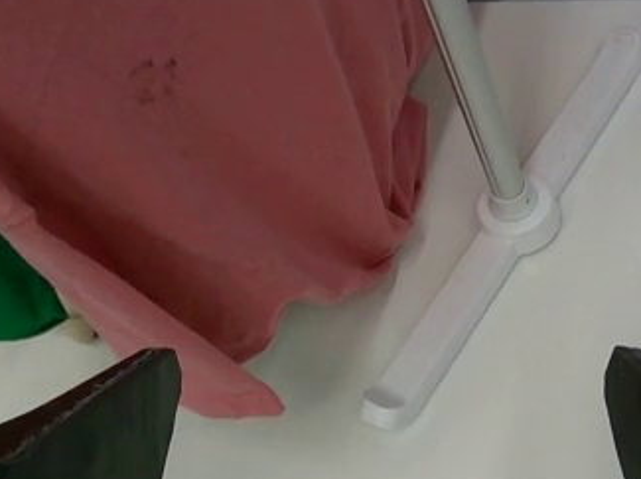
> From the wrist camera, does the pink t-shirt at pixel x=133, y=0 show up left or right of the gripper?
Left.
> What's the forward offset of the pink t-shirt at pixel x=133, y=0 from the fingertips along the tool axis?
8.4 inches.
